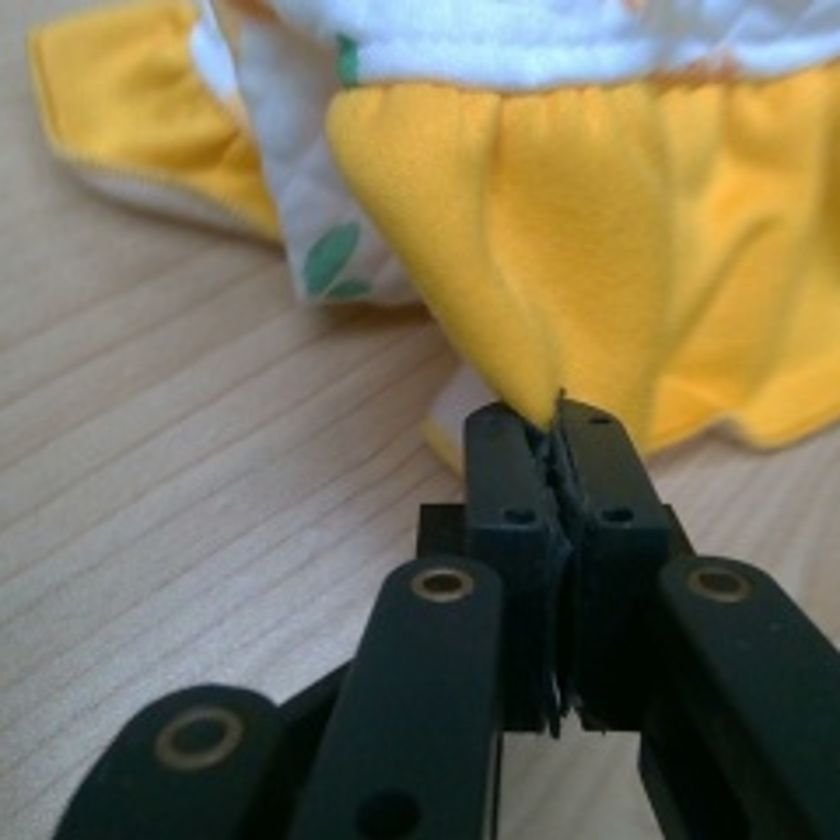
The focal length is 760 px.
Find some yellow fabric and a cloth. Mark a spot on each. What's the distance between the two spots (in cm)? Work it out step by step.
Yellow fabric: at (701, 253), depth ~ 14.6 cm
Cloth: at (708, 201), depth ~ 14.4 cm
Difference in the image plane ~ 1.0 cm
Depth difference = 14.6 - 14.4 = 0.2 cm
Distance = sqrt(difference in the image plane**2 + depth difference**2) = sqrt(1.0**2 + 0.2**2) = 1.0 cm
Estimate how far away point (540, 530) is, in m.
0.078
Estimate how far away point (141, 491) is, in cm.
12.9
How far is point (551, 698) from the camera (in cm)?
8.1
